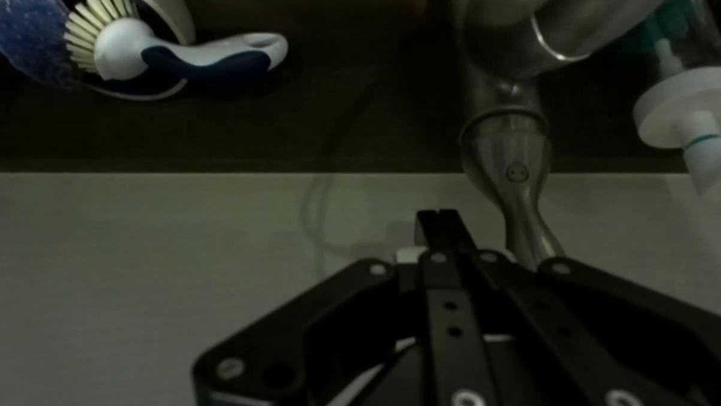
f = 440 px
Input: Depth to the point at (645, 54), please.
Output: 301 mm
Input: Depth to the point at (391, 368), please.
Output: 90 mm
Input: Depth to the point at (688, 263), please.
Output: 317 mm
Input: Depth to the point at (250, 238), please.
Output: 352 mm
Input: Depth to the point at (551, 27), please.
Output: 162 mm
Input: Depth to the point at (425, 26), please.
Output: 350 mm
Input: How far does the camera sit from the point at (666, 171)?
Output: 340 mm
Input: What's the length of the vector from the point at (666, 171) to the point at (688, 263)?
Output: 72 mm
